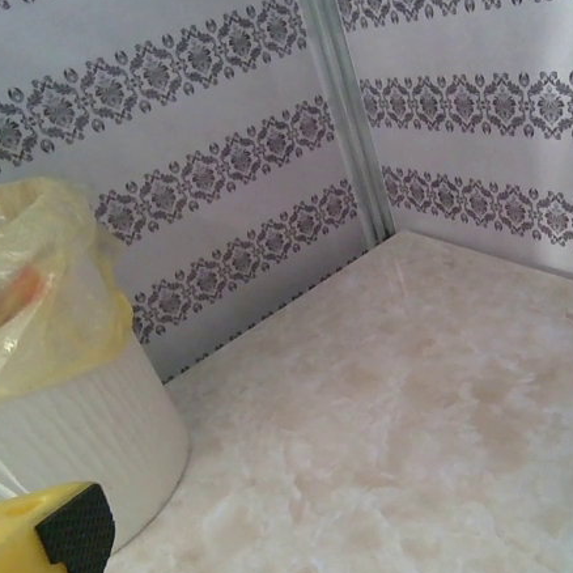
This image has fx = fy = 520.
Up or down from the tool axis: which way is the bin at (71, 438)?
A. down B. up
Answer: A.
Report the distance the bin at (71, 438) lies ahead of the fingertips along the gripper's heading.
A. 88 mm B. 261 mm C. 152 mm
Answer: B.
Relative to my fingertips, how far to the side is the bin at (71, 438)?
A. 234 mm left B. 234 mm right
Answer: A.
